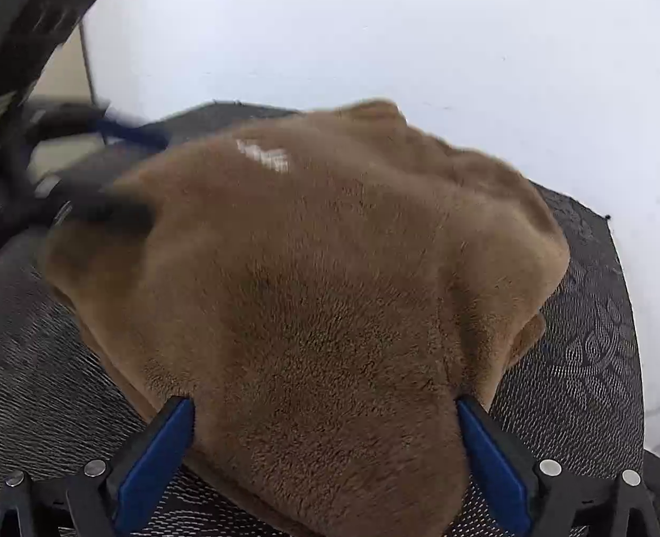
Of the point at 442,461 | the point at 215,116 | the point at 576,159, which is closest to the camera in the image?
the point at 442,461

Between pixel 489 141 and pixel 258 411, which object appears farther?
pixel 489 141

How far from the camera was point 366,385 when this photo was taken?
10.2 centimetres

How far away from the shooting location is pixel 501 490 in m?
0.063

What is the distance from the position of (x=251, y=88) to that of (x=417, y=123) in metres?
0.316

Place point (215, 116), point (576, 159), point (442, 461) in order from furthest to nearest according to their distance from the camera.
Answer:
point (215, 116) → point (576, 159) → point (442, 461)

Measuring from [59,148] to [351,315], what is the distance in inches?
48.75

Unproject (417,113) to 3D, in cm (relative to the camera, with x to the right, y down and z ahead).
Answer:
(13.1, -23.5, 44.0)

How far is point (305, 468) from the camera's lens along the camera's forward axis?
9.0cm

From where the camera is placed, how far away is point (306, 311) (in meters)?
0.113

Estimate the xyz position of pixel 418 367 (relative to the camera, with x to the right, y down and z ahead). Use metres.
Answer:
(0.030, 0.033, 0.105)

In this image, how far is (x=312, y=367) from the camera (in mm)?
106

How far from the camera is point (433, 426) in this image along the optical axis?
0.093 meters

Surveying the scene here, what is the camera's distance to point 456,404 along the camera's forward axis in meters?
0.098

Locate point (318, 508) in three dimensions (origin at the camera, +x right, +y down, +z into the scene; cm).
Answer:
(-0.3, 7.5, 8.3)

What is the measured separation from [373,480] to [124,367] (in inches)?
4.25

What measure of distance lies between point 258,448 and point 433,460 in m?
0.057

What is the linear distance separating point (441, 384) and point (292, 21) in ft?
1.795

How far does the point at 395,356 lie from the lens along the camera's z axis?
107mm

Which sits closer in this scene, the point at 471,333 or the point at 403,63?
the point at 471,333

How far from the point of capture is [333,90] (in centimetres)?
48.1

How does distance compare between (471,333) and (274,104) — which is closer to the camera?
(471,333)
